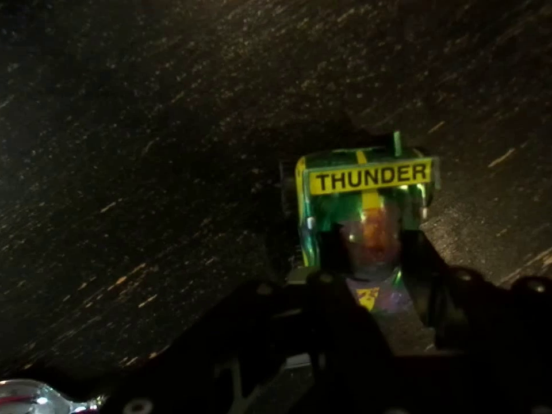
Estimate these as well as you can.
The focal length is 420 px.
What's the camera depth reading for the surface at column 367, row 53, in inches? 7.7
What's the camera depth reading for the surface at column 141, row 337, in inches? 8.4
What's the camera depth reading for the surface at column 382, row 53, in inches? 7.7
